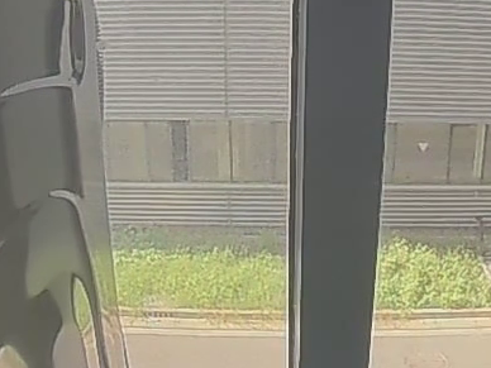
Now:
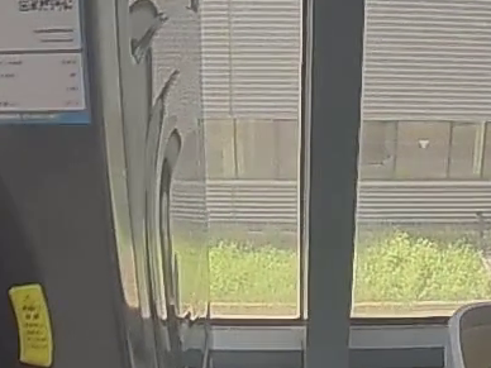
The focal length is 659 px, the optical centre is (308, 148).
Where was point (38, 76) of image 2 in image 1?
out of view
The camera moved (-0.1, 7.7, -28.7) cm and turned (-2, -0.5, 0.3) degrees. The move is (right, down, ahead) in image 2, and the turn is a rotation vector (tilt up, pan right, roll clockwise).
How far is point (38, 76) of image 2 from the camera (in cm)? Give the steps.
Same point in image 1: out of view, so can't triangulate
Estimated depth ≈ 30.7 cm
